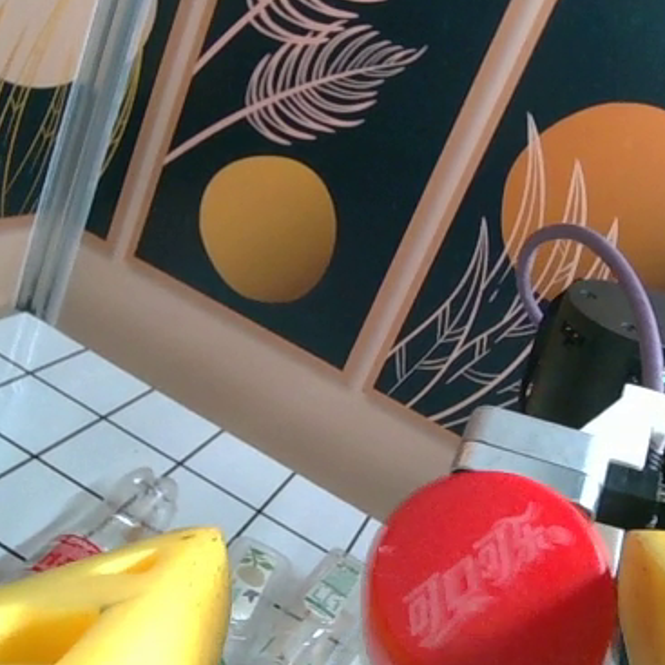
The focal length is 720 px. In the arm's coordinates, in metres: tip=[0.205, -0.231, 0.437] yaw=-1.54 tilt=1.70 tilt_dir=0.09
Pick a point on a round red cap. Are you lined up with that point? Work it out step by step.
Round red cap: at (490, 607)
Going straight down, the gripper lands at: (424, 563)
Error right in the picture ≈ 0.007 m
Error up in the picture ≈ -0.009 m
Picture right, in the arm's axes = (cos(yaw), sin(yaw)) = (cos(-1.54), sin(-1.54)) = (0.031, -1.000)
Picture up, in the arm's axes = (-sin(yaw), cos(yaw)) = (1.000, 0.031)
Move = error right × picture right + error up × picture up = 0.007 × (0.031, -1.000) + (-0.009) × (1.000, 0.031) = (-0.009, -0.007) m
Target = tip + move = (0.205, -0.231) + (-0.009, -0.007) = (0.196, -0.238) m
Length of the move = √((-0.009)² + (-0.007)²) = 0.011 m
Lined up (within 0.02 m)? 0.011 < 0.02, so yes
